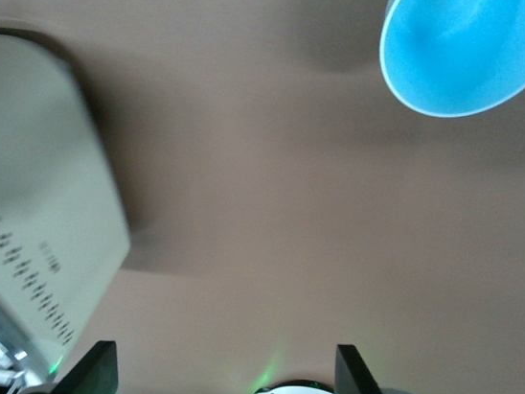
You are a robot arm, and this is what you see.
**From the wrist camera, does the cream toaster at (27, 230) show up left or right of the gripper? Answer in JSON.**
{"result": "left"}

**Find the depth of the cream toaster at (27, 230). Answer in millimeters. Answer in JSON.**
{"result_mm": 254}

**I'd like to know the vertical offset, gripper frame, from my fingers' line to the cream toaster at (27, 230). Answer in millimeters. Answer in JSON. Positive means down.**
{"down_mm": -49}

